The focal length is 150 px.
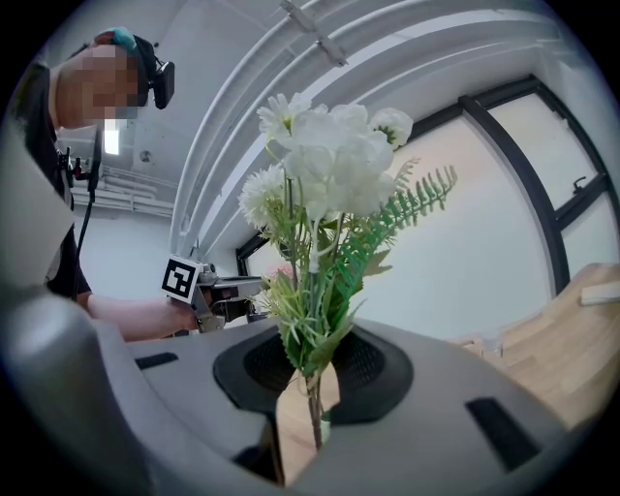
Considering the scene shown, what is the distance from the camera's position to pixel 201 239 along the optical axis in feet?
5.591

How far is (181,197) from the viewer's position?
3.008 feet

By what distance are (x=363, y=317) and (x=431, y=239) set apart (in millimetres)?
610

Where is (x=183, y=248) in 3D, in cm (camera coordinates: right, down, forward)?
(-175.9, 3.6, 161.7)

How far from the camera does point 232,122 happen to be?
0.663 metres

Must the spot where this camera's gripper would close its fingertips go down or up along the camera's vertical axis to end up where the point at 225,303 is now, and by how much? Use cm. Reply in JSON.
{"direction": "down", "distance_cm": 5.9}

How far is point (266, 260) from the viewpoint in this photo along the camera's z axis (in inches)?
56.36

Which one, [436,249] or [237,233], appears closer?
[436,249]

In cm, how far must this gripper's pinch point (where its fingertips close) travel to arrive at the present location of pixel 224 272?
179.0

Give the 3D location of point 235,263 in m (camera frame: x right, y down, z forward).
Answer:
(-0.945, 0.224, 1.677)

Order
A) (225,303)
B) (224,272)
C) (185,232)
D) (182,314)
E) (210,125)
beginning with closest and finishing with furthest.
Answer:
(182,314)
(225,303)
(210,125)
(224,272)
(185,232)

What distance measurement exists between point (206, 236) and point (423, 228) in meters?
2.160

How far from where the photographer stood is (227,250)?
1.662 meters

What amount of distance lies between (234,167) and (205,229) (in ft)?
3.513

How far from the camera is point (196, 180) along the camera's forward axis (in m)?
0.874

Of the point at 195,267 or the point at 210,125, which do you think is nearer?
the point at 195,267

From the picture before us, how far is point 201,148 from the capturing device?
65.9 centimetres

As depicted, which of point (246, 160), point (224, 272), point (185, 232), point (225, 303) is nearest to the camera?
point (225, 303)

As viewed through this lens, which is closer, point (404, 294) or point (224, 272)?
point (404, 294)

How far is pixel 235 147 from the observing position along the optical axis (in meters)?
0.748

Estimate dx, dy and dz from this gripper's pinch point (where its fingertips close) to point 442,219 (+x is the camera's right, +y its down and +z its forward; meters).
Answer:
(0.685, -0.191, 0.506)

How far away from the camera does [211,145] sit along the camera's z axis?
0.685 m

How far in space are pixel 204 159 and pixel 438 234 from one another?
145.0 centimetres

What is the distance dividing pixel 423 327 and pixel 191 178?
5.775 ft

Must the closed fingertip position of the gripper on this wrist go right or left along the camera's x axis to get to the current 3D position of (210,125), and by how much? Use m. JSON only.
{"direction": "left", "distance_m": 0.547}

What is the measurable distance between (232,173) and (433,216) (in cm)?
136.6

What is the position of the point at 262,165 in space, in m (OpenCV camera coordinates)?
(-0.374, -0.597, 0.971)
